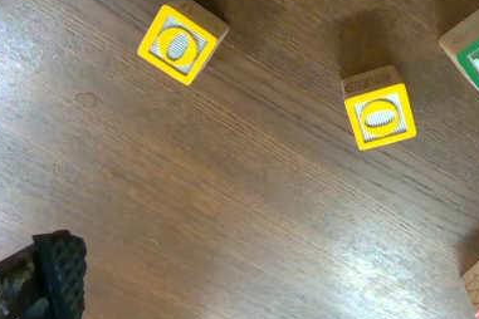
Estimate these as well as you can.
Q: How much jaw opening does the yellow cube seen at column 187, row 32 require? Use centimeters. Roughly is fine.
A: 3
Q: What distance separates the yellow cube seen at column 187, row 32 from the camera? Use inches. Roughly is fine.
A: 8
